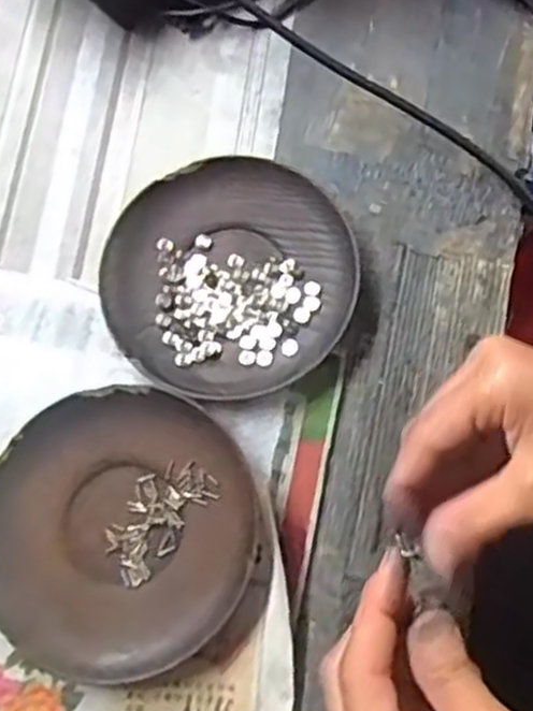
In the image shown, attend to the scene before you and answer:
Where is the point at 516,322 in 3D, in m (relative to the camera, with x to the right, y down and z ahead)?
(0.244, -0.032, 0.763)

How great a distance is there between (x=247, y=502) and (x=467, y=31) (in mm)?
265

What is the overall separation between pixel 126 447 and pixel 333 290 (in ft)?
0.383

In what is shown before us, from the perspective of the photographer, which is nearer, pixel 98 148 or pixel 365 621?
pixel 365 621

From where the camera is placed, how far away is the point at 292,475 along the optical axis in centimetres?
37.9

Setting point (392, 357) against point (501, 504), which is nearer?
point (501, 504)

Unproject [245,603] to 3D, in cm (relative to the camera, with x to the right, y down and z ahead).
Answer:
(-0.7, 10.6, 36.7)

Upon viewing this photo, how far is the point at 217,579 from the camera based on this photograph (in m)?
0.357

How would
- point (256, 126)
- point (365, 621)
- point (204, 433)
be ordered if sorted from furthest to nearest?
1. point (256, 126)
2. point (204, 433)
3. point (365, 621)

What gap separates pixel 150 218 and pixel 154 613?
17.5 centimetres

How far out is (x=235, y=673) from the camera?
36.9 centimetres

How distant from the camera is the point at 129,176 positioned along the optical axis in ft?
1.322

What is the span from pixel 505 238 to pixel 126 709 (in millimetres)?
268

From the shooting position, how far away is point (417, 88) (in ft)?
1.313

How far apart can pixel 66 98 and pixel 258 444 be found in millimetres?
205

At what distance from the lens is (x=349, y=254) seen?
37.7cm

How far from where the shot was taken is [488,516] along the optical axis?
0.978 feet

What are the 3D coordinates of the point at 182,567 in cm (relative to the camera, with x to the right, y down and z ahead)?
(-3.4, 8.9, 36.3)

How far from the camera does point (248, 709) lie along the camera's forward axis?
1.193 ft

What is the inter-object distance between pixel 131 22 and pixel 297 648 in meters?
0.313

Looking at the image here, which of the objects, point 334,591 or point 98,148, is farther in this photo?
point 98,148

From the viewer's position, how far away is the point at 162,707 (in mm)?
363

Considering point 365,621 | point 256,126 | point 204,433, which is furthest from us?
point 256,126
